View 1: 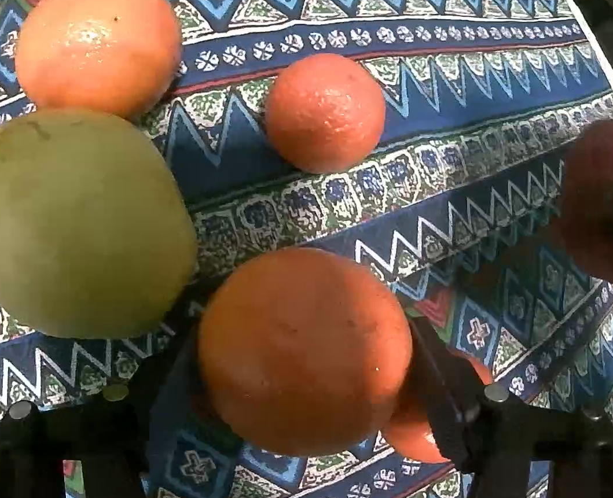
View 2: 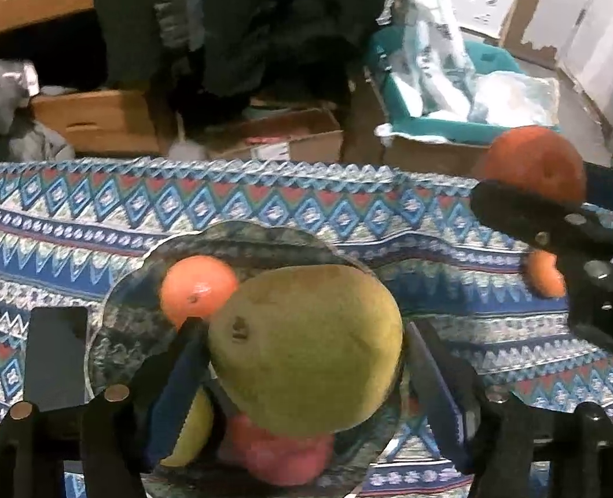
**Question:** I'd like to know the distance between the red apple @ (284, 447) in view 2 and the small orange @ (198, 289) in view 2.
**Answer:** 5.2in.

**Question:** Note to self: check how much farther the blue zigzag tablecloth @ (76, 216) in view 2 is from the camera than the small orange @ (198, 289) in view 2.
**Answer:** 2.3in.

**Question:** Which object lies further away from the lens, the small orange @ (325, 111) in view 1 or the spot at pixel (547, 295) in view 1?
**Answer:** The spot at pixel (547, 295) in view 1.

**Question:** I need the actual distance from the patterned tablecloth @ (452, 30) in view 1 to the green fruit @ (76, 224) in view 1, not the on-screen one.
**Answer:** 8.9in.

